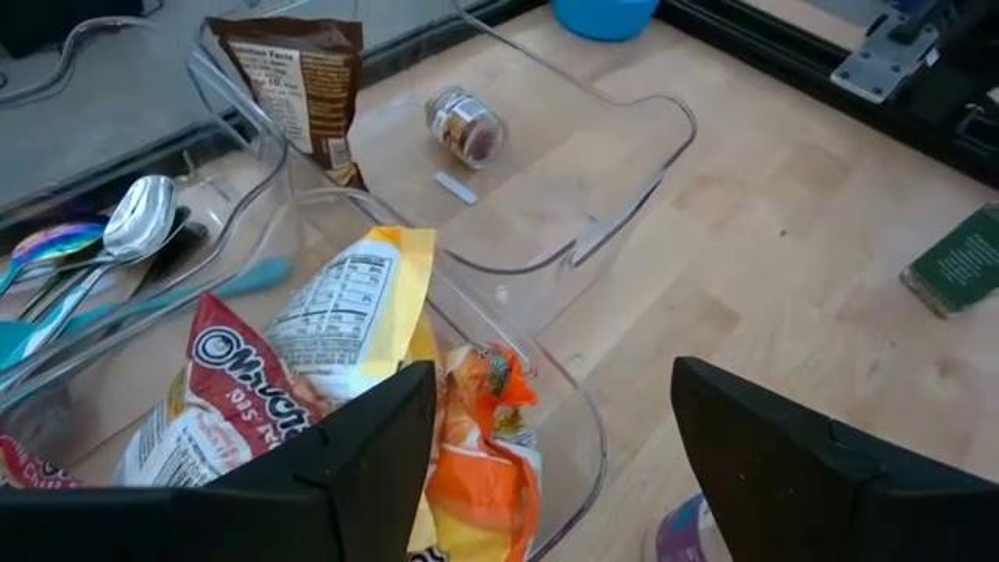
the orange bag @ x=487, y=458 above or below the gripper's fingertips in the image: Below
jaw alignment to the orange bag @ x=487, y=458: Left: 0.6 inches, down: 2.2 inches
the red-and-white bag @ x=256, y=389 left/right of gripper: Left
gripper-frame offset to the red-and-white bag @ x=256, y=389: Left: 3.4 inches, down: 1.1 inches, forward: 1.6 inches
